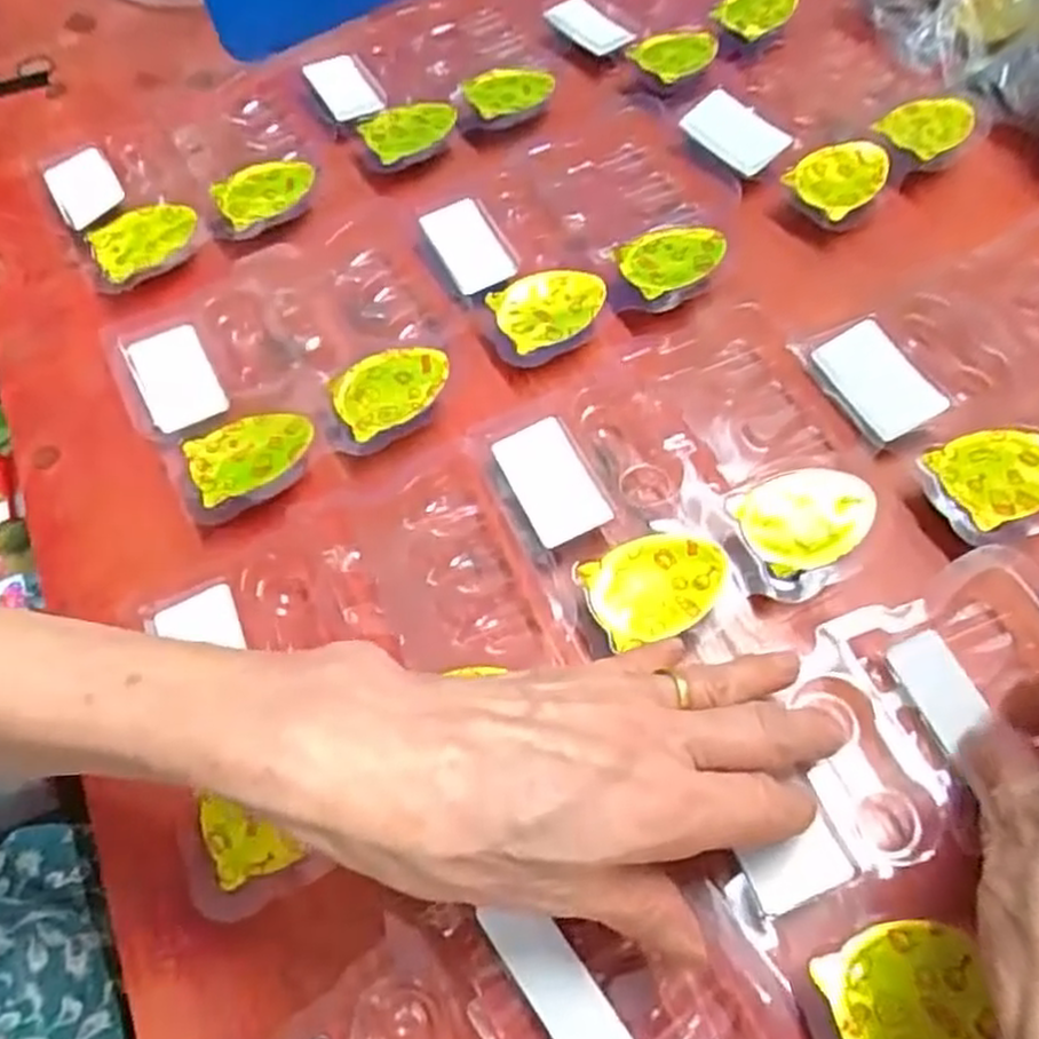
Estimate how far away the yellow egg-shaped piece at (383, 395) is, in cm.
36.3
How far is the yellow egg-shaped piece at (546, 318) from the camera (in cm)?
38.4
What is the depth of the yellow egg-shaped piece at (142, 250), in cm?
42.0
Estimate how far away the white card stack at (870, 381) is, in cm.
36.2
